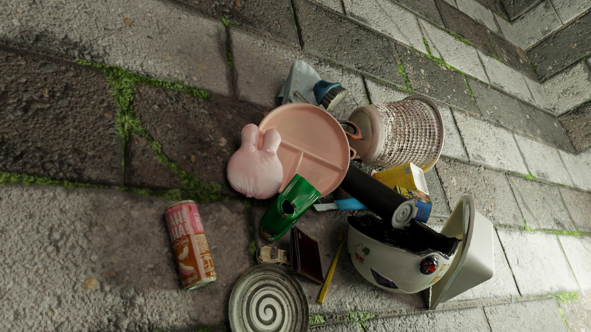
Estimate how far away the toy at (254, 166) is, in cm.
89.5
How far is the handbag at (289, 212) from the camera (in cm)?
85.8
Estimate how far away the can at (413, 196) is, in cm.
100.2
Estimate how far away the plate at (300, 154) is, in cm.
97.0
